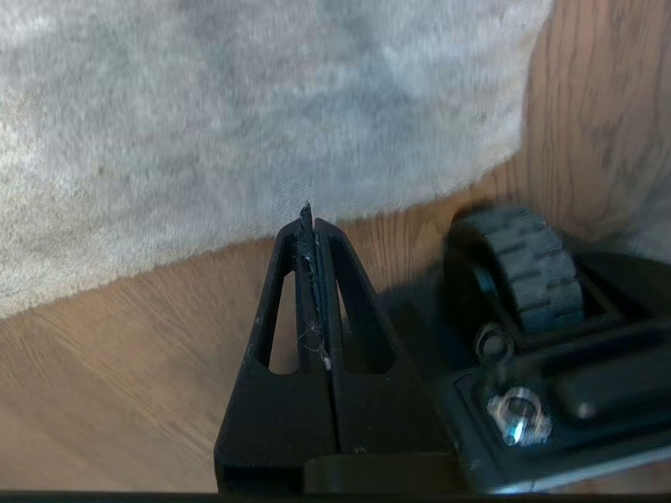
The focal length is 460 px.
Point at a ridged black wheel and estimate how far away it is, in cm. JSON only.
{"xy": [502, 238], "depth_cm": 37.1}
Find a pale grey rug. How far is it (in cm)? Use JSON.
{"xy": [73, 140], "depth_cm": 32.8}
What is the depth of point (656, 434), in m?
0.269
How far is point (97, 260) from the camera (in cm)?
40.7
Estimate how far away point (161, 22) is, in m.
0.284
